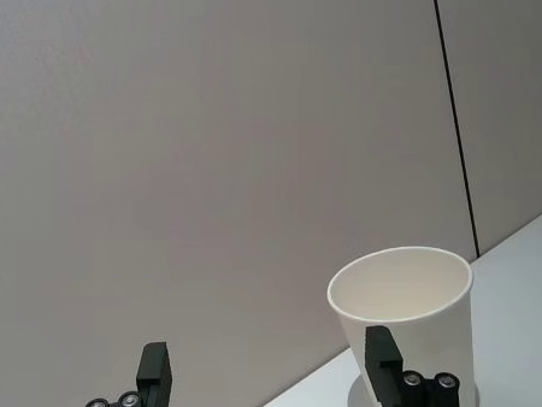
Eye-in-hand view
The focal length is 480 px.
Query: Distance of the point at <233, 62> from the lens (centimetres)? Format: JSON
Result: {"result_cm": 34.0}
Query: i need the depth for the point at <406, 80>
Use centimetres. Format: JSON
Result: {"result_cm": 42.8}
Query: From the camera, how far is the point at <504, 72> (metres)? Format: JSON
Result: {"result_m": 0.495}
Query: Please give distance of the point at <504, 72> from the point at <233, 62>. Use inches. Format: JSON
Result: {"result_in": 12.3}
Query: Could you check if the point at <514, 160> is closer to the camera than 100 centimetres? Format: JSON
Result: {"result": true}
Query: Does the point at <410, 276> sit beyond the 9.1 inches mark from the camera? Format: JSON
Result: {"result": true}
